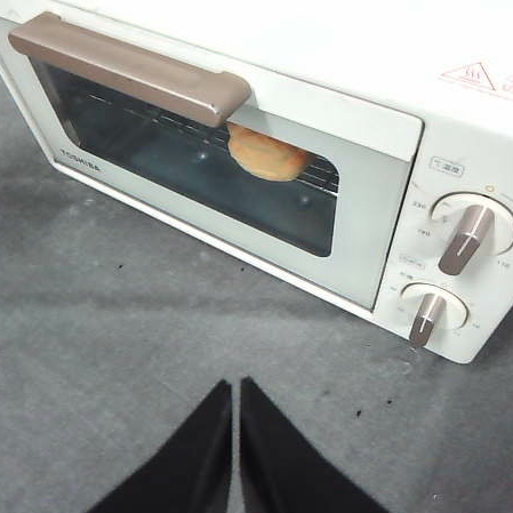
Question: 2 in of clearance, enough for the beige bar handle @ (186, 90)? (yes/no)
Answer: yes

